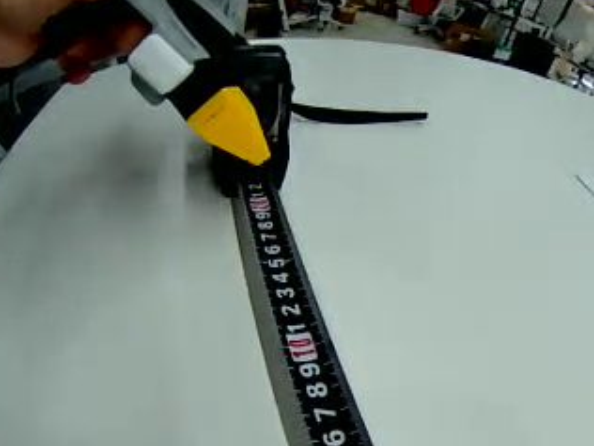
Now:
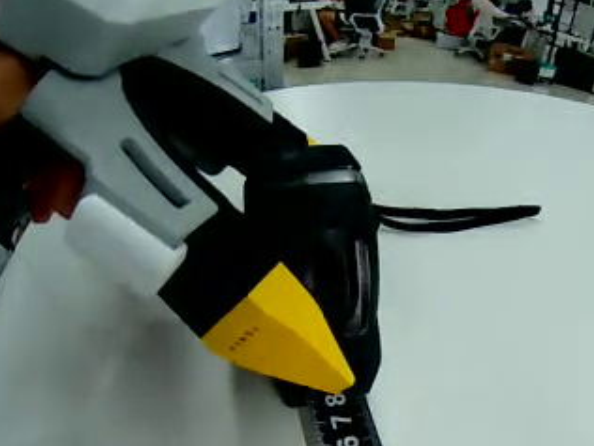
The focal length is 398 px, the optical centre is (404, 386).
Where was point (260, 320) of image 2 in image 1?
[225, 102]
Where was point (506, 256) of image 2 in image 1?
[396, 139]
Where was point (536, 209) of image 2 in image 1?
[427, 115]
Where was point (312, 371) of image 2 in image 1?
[246, 146]
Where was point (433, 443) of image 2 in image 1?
[320, 216]
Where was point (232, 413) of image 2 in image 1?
[187, 202]
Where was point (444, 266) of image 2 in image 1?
[347, 140]
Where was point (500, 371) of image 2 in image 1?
[376, 189]
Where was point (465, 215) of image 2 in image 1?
[369, 115]
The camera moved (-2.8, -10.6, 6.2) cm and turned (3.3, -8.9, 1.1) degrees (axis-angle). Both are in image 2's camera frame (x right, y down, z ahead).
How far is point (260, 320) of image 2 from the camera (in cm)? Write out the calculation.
In image 1: (225, 102)
Lens distortion: too large to triangulate
Estimated depth ≈ 9.8 cm
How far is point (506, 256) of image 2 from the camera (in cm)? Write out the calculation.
In image 1: (396, 139)
Lens distortion: too large to triangulate
Estimated depth ≈ 22.6 cm
